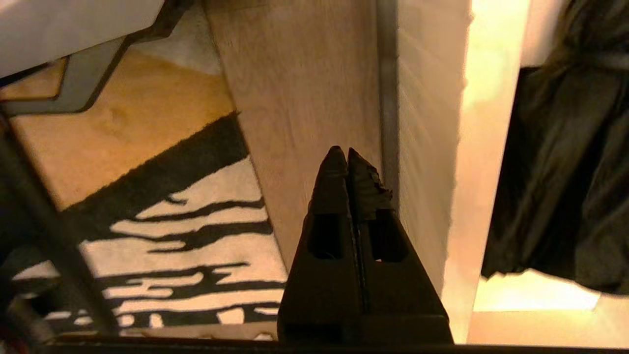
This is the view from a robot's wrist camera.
**Which sits in front relative to the camera, pixel column 92, row 218 or pixel column 361, row 19?**
pixel column 361, row 19

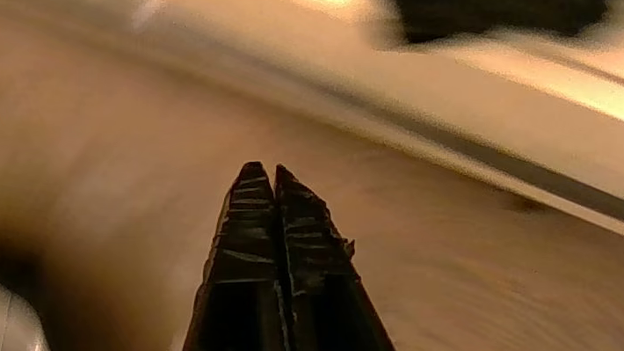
**Which sits in front relative to the camera, pixel column 30, row 348 or pixel column 100, row 215?**
pixel column 30, row 348

